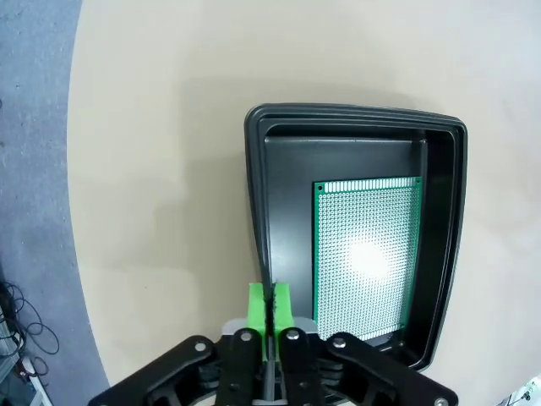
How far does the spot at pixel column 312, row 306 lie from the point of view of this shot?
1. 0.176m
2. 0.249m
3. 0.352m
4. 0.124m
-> 1
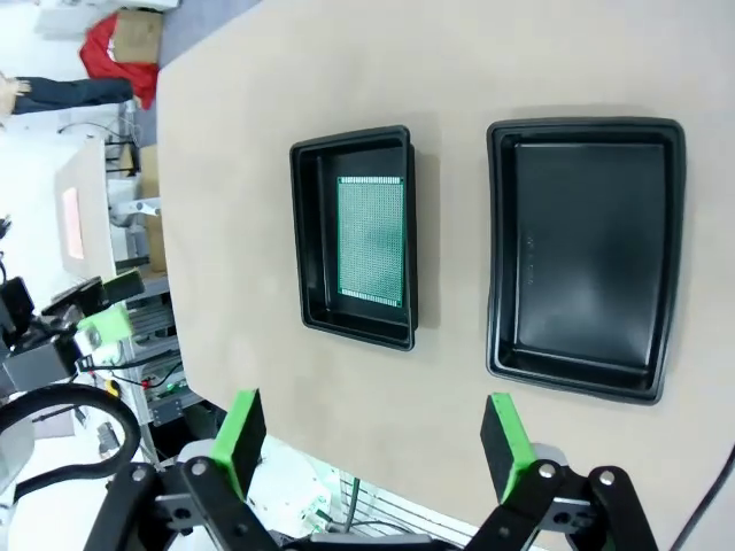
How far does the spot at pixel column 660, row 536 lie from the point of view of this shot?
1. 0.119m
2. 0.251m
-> 2
